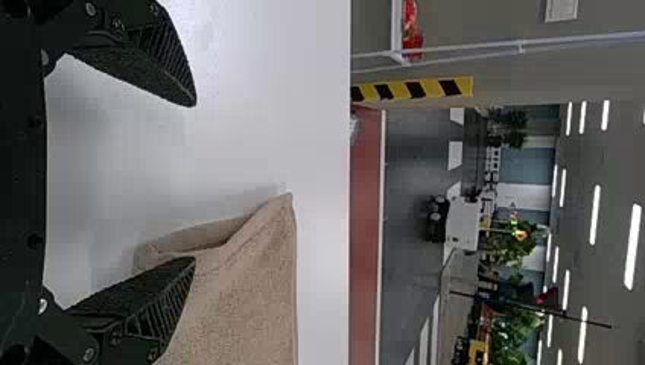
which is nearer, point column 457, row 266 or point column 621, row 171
point column 621, row 171
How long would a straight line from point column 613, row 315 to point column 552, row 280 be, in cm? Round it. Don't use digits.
six hundred twenty centimetres
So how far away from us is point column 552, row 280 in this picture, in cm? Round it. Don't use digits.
one thousand seventy-two centimetres
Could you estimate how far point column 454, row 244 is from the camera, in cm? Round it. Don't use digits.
four hundred sixty-eight centimetres
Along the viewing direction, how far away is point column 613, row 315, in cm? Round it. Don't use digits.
five hundred thirty-one centimetres
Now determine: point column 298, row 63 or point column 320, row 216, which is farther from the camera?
point column 320, row 216
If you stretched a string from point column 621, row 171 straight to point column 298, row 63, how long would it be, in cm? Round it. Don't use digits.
seven hundred nineteen centimetres
